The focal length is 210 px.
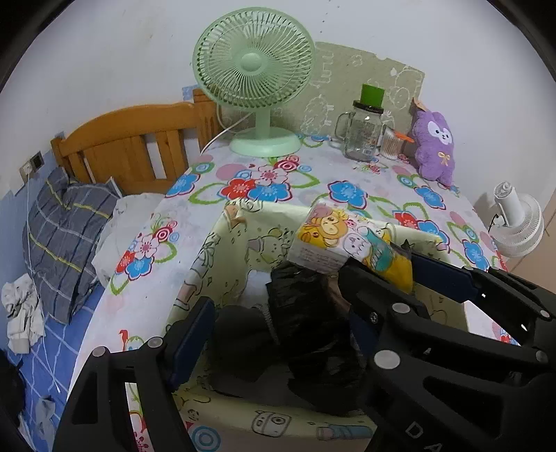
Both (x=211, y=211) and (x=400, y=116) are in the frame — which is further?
(x=400, y=116)

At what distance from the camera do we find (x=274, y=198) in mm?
342

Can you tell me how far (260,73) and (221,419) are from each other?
416 millimetres

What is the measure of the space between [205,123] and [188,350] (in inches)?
24.16

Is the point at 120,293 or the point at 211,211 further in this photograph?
the point at 211,211

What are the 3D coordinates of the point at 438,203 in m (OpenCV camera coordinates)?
(0.354, -0.089, 0.378)

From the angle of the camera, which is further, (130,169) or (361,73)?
(130,169)

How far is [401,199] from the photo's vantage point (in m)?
0.369

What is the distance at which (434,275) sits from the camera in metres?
0.105

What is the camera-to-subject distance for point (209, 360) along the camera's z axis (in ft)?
0.448

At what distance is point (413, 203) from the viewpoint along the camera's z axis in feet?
1.195

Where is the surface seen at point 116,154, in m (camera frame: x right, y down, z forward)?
(-0.633, -0.342, 0.592)

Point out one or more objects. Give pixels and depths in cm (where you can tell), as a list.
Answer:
- pale yellow fabric bin [226,250]: 16.2 cm
- wooden headboard [132,146]: 57.4 cm
- white fan [517,223]

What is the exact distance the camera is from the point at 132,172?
659 mm

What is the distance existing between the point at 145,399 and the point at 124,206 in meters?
0.617

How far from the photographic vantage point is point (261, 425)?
70 mm

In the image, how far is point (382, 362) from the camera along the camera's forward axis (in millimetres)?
43

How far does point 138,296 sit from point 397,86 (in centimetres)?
72.6
